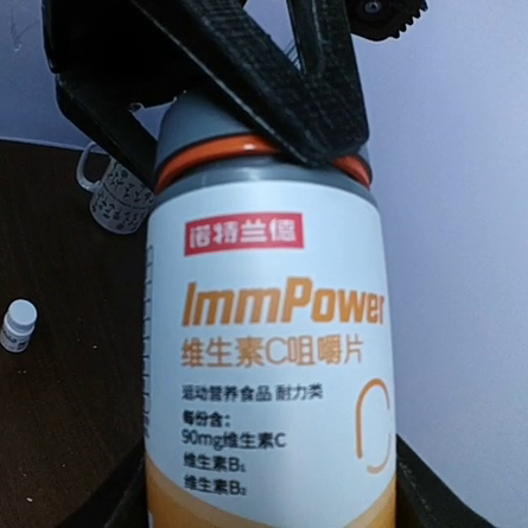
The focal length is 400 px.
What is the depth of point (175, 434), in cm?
6.0
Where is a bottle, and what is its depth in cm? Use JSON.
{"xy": [267, 380], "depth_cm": 5.9}
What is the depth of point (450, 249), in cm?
60.9
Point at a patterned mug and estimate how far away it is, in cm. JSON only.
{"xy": [122, 201], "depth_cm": 53.0}
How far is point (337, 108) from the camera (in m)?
0.070
